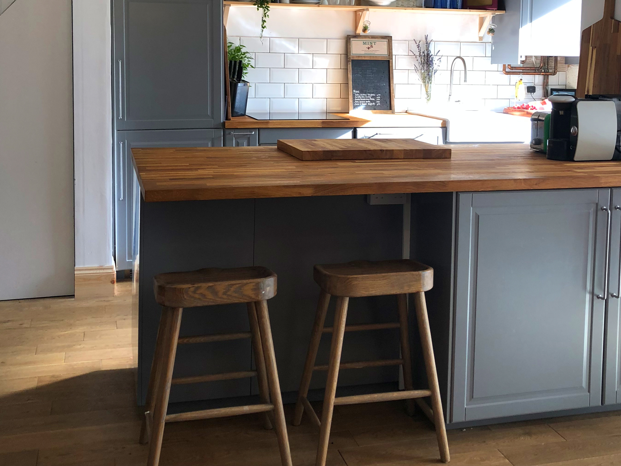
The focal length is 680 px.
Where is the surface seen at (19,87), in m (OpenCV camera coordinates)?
(-1.56, -0.78, 3.64)

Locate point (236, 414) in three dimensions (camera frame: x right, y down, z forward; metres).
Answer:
(-0.22, 0.54, 2.03)

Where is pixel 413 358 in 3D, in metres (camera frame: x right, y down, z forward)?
(0.37, 0.45, 2.44)

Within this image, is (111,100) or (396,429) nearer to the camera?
(396,429)

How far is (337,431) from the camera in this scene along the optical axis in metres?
2.37

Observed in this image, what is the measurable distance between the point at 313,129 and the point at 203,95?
71 cm

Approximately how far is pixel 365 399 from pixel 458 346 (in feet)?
1.21

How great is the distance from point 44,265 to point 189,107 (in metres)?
1.24

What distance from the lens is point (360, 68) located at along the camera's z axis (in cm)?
496

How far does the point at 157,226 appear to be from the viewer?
227cm

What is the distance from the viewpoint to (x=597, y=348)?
2352 millimetres

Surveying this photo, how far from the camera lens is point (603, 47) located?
2787 millimetres

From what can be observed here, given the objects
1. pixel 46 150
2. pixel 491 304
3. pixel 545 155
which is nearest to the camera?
pixel 491 304

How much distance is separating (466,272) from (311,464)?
79cm

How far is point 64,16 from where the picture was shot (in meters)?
3.64

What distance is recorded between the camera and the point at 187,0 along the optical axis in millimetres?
3958

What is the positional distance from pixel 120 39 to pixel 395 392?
9.09 ft

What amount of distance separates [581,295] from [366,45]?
3.12 meters

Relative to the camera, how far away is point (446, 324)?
2.22m

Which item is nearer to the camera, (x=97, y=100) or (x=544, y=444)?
(x=544, y=444)

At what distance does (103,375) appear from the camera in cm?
283

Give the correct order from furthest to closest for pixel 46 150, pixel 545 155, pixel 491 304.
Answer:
pixel 46 150
pixel 545 155
pixel 491 304

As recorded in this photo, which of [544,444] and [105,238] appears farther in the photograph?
[105,238]
